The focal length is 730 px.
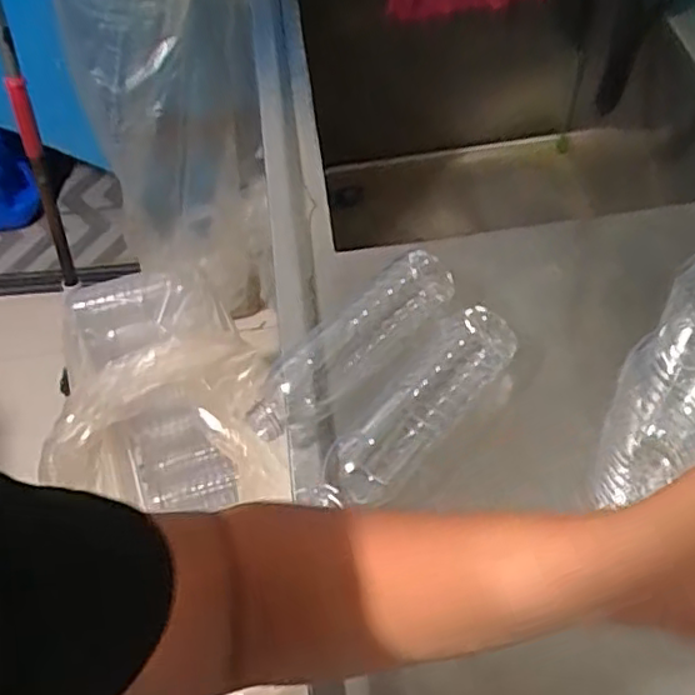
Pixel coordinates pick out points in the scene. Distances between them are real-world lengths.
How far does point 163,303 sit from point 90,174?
1233mm

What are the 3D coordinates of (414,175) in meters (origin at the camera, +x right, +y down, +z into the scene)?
(0.119, -0.306, 1.305)

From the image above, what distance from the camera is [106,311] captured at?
44.35 inches

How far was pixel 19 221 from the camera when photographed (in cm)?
201.8

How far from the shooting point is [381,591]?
0.986 ft

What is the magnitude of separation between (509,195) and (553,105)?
0.18 m

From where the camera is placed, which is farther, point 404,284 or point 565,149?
point 565,149

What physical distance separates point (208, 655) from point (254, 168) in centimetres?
128.6

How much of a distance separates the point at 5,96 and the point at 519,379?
51.34 inches

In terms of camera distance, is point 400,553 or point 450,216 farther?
point 450,216

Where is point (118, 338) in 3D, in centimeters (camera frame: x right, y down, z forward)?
(-35.7, -1.5, 114.0)

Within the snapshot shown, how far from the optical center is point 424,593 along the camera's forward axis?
29.1cm

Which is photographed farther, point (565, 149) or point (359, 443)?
point (565, 149)

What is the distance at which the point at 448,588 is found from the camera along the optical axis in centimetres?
28.1

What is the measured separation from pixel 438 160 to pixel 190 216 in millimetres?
629

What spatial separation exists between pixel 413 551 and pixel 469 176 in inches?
42.42

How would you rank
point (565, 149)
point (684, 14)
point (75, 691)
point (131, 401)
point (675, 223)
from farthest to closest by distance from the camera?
1. point (565, 149)
2. point (131, 401)
3. point (684, 14)
4. point (675, 223)
5. point (75, 691)

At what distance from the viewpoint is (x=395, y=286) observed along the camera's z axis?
608 millimetres

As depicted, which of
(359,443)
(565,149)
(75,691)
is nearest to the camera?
(75,691)

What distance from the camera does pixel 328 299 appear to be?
626 millimetres

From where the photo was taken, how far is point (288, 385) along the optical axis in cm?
56.2

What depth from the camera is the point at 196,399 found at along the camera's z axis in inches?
42.96

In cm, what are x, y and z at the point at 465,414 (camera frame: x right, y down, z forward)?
(9.5, 5.4, 58.7)
